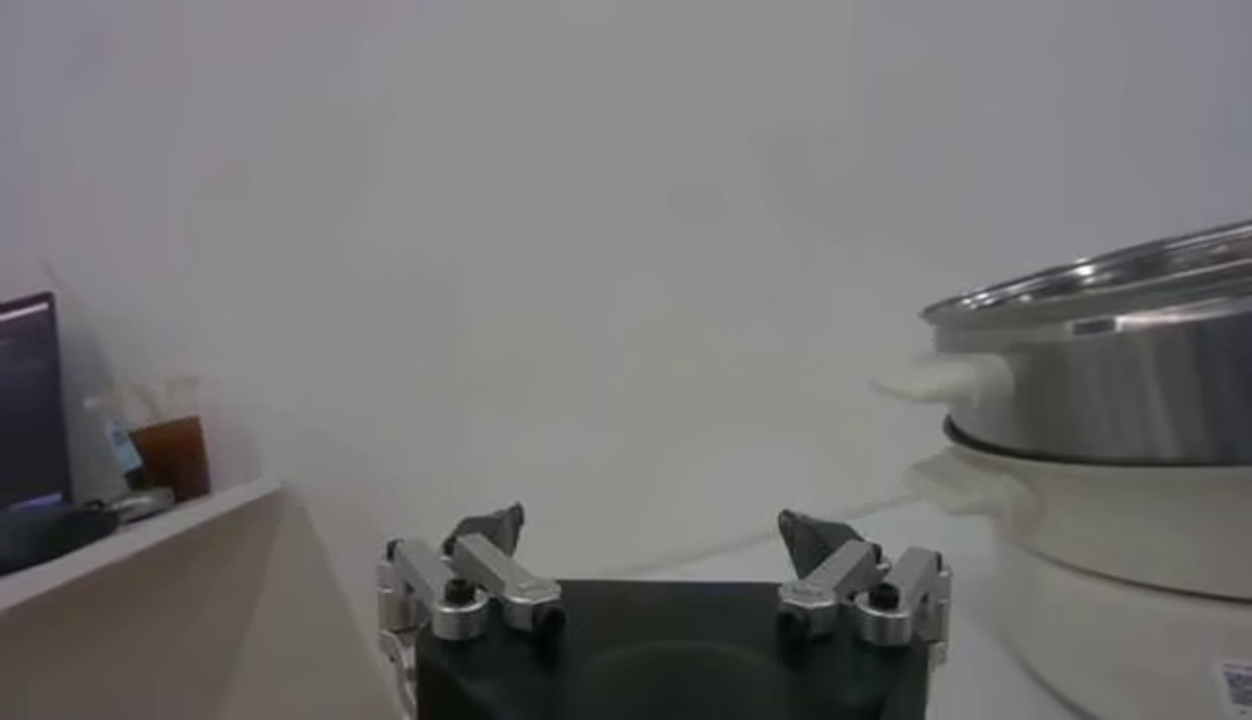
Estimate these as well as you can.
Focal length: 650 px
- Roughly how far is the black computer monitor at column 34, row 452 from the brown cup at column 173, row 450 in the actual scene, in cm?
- 15.1 centimeters
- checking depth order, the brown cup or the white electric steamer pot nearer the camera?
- the white electric steamer pot
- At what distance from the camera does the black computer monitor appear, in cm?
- 65.1 centimeters
